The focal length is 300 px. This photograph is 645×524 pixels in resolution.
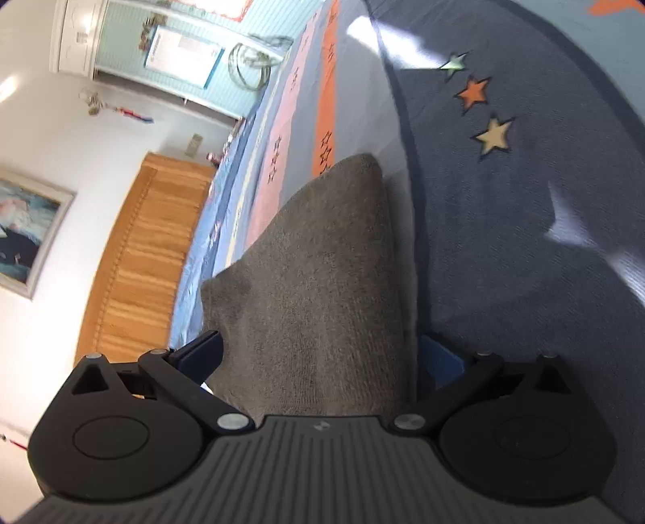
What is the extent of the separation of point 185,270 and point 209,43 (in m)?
1.79

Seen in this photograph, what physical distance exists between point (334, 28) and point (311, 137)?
437 millimetres

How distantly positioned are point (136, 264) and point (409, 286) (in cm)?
169.0

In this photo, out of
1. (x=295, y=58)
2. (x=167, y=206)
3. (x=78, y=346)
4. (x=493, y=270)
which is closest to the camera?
(x=493, y=270)

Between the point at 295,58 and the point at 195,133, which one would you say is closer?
the point at 295,58

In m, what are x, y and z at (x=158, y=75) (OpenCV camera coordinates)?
(-1.445, -1.624, 1.956)

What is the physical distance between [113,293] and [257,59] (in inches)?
78.30

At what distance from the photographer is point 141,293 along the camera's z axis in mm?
1415

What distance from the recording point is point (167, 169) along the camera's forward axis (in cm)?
178.8

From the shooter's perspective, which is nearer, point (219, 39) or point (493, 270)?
point (493, 270)

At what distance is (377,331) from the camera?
0.509 feet

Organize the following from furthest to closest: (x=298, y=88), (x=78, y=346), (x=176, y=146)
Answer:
(x=176, y=146)
(x=78, y=346)
(x=298, y=88)

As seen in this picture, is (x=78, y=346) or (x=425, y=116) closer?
(x=425, y=116)

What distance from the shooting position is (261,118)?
1020 mm

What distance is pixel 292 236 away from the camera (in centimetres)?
23.8

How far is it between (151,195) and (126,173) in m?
0.42

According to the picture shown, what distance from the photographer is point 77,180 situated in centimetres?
152.2

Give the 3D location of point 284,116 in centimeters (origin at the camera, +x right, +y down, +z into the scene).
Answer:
(-10.0, -36.4, 68.9)

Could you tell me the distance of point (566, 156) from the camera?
0.11 metres

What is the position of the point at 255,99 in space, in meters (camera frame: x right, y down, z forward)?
(-0.597, -1.419, 2.307)

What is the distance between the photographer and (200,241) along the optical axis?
1403mm

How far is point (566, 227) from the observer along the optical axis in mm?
107
